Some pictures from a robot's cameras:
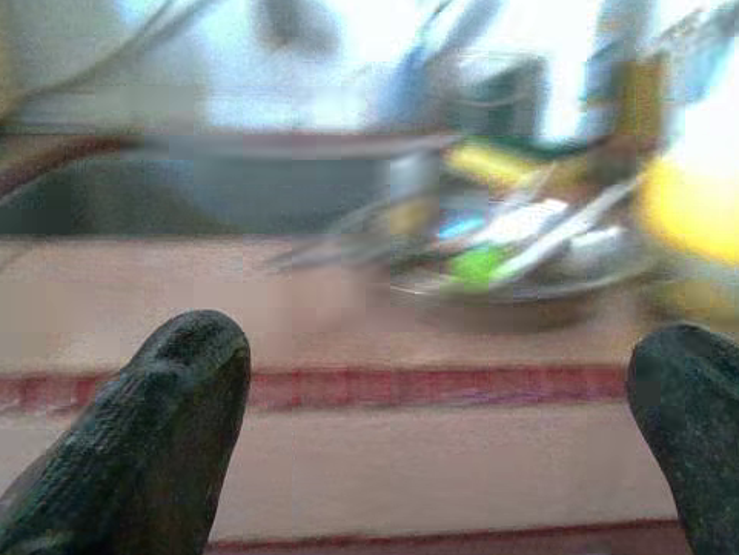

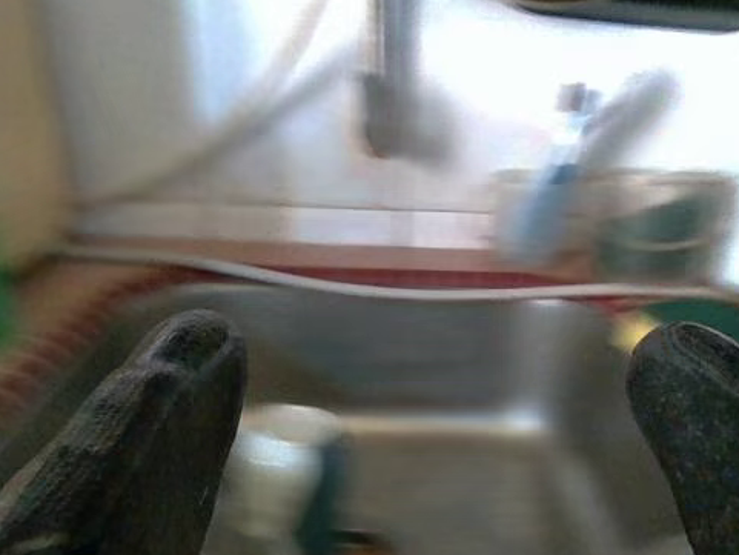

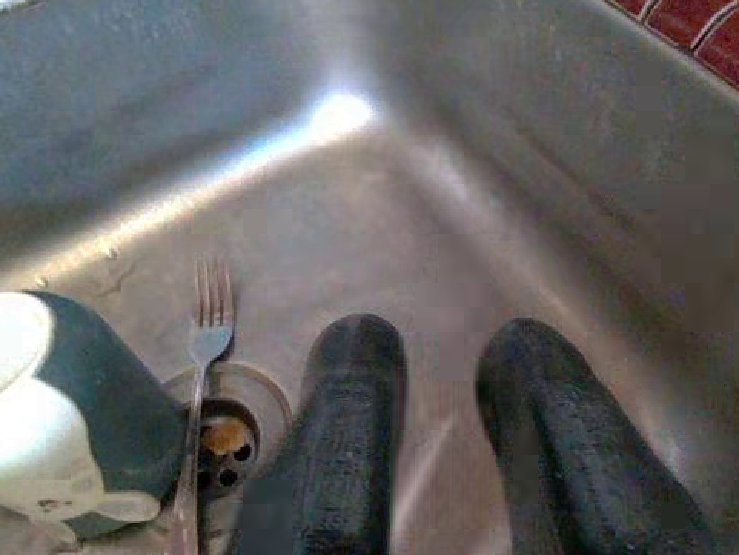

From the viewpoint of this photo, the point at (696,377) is 24.9 cm away.
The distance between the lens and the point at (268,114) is 34.2 cm.
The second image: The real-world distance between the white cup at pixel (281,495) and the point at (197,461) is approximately 35.6 cm.
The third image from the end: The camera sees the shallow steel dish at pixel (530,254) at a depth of 31.1 cm.
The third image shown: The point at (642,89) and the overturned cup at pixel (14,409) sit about 23.8 cm from each other.
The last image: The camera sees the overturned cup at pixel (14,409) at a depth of 21.2 cm.
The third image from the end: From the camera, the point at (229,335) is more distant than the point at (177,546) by 2.1 cm.
